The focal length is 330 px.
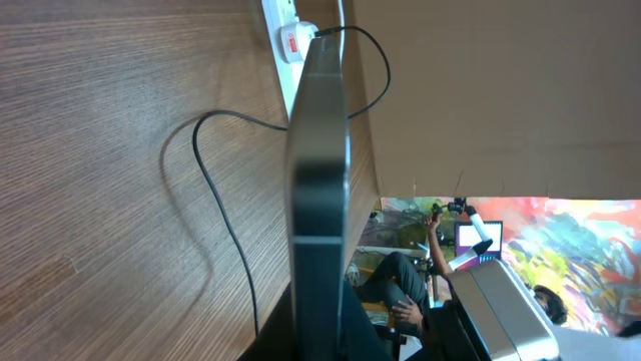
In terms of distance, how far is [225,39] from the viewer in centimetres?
37.0

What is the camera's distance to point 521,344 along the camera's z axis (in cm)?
11.4

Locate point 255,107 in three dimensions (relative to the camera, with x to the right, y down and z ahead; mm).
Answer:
(-85, -96, 423)

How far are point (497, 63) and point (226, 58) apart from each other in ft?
2.023

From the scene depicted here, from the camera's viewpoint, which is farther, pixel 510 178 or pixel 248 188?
pixel 510 178

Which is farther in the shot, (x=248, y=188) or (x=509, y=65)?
(x=509, y=65)

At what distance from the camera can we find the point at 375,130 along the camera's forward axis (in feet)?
2.932

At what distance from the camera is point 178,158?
311mm

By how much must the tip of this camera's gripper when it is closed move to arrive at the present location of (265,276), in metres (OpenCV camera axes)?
(-0.075, 0.097, 0.354)

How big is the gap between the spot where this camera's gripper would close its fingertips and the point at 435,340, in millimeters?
115

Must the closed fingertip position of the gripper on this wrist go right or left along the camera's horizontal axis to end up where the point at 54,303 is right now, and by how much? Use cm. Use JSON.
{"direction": "left", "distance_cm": 18.0}

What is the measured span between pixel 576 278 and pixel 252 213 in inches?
117.78

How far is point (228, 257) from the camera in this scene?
379 mm

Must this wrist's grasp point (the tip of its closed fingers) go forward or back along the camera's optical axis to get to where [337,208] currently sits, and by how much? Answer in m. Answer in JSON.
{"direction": "back", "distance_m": 0.045}

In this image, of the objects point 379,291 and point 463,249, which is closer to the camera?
point 379,291

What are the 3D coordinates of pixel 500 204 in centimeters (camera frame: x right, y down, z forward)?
(134.4, 16.9, 242.3)

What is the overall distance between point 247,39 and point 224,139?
0.450 ft

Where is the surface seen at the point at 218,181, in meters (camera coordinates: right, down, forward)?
(-0.114, -0.001, 0.362)

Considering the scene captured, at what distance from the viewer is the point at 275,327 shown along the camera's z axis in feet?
0.214

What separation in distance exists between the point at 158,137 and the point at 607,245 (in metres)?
3.058

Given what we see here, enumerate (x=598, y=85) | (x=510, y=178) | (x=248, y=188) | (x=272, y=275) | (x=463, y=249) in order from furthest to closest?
(x=463, y=249) > (x=510, y=178) > (x=598, y=85) > (x=272, y=275) > (x=248, y=188)

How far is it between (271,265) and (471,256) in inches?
85.17

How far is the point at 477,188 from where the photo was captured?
2.860ft

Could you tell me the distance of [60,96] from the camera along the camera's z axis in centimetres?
22.0

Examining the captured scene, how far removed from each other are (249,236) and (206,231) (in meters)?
0.076

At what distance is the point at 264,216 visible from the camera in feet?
1.458

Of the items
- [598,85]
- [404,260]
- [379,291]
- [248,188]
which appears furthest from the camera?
[404,260]
